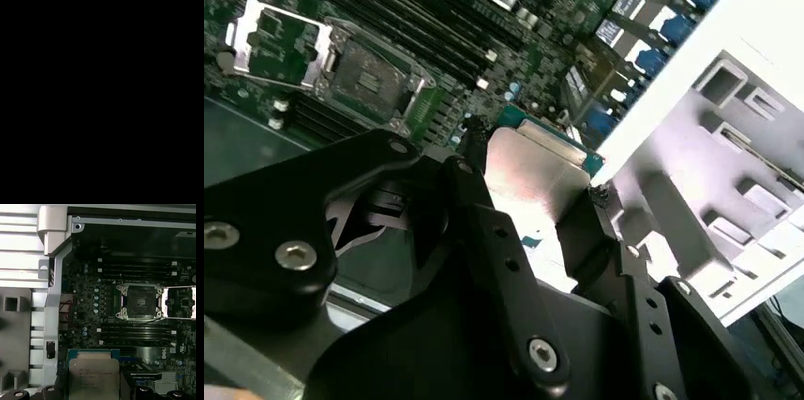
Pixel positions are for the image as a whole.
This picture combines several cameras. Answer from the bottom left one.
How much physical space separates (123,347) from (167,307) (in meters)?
0.117

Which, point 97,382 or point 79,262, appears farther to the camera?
point 79,262

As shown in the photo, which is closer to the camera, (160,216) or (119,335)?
(160,216)

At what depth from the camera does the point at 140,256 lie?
1.204ft

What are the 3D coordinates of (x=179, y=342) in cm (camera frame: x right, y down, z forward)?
(16.6, 8.3, 37.4)

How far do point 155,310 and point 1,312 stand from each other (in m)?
0.311

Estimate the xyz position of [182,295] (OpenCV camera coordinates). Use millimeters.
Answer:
(172, -14, 379)

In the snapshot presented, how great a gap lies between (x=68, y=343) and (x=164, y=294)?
0.212 meters

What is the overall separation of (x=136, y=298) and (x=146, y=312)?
0.035 meters

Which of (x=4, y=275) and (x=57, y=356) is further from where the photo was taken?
(x=4, y=275)

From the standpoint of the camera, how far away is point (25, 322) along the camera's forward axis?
13.90 inches

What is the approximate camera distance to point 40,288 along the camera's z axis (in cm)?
36.7

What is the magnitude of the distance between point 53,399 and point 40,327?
0.288 metres

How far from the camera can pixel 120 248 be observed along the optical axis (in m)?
0.329

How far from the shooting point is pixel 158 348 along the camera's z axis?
1.208 feet

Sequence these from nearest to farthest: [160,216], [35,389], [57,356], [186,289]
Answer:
[57,356] → [160,216] → [35,389] → [186,289]

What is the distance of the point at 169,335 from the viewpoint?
364 millimetres

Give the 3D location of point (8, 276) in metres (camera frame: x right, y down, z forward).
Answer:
(-0.188, -0.053, 0.359)

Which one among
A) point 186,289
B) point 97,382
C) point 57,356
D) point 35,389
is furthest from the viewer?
point 186,289

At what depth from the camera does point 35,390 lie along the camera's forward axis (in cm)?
35.0

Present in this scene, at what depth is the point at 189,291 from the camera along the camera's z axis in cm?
35.6

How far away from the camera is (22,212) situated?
36.9 centimetres

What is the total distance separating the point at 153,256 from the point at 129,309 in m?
0.117
